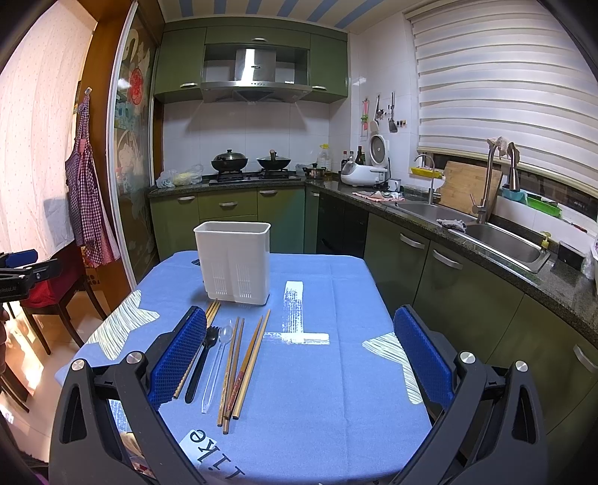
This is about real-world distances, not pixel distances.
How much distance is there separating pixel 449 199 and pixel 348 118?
1.301 meters

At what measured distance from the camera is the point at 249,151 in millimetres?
2119

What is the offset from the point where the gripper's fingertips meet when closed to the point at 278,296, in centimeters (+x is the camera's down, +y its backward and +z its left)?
(7.3, -36.3, 4.2)

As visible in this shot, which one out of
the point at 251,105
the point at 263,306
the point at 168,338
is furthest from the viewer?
the point at 251,105

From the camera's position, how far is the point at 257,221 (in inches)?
72.92

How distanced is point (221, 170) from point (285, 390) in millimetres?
1841

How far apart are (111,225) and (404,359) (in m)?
1.428

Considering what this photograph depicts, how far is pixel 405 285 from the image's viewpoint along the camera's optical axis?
0.880 metres

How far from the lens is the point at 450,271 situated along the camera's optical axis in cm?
64.2

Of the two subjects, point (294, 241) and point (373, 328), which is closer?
point (373, 328)

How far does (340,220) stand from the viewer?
1.375 metres

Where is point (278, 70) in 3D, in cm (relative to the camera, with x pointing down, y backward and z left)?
(-183.7, -188.2, 19.7)

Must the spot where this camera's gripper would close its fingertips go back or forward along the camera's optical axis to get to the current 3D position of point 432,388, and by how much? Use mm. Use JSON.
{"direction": "back", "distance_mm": 66}

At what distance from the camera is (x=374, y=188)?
1552 millimetres

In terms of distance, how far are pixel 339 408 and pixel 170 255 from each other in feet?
6.084

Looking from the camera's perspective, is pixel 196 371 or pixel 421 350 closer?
pixel 421 350

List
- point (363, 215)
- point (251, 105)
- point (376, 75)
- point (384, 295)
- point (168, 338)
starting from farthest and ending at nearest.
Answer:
point (251, 105) > point (376, 75) > point (363, 215) > point (384, 295) > point (168, 338)

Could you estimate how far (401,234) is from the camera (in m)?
0.859

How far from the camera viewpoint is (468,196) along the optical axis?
0.970 meters

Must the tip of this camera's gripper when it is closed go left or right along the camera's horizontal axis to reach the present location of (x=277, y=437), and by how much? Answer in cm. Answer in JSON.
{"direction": "left", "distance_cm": 2.5}

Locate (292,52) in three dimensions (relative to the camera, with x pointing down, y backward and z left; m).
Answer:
(-1.843, -1.610, 0.048)

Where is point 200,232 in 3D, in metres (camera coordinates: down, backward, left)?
(-0.025, -0.404, 0.180)

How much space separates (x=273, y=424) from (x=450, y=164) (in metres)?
1.493

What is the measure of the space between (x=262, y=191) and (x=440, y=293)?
1460 mm

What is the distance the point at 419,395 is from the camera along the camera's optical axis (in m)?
0.246

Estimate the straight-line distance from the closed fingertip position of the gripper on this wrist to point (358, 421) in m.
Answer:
0.223
